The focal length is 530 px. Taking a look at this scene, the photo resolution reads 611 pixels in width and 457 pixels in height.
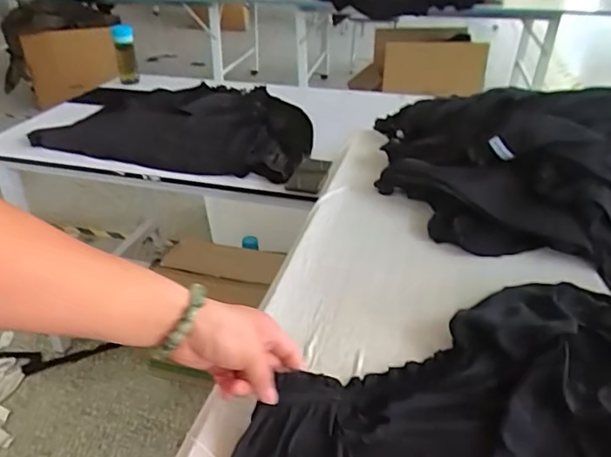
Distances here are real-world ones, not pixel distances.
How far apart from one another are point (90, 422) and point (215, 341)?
137.2cm

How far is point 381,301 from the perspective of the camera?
71.3 cm

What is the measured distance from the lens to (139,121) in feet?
5.523

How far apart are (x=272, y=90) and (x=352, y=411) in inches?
62.01

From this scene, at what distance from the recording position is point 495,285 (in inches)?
28.36

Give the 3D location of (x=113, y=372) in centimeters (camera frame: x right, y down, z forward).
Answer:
(-64.4, 48.6, 176.9)

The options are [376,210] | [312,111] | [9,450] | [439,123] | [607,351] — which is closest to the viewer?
[607,351]

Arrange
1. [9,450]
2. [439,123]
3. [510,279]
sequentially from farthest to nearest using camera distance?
[9,450] > [439,123] > [510,279]

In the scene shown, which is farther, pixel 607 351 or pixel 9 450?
pixel 9 450

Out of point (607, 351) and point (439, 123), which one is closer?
point (607, 351)

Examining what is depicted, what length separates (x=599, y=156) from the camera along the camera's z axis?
80.0cm

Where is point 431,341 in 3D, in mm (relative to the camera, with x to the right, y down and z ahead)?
(150, 134, 628)

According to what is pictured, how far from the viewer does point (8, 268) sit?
0.379 meters

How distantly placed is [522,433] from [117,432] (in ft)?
4.533

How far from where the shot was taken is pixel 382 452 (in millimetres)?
507

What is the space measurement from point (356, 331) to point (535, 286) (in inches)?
10.18

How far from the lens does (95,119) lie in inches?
66.94

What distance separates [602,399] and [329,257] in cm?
40.4

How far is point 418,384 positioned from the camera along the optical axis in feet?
1.886

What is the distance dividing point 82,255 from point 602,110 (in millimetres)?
788

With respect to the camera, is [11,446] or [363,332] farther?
[11,446]

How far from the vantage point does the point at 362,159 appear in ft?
3.478

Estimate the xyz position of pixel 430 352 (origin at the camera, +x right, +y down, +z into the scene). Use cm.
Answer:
(14.5, 14.5, 61.7)
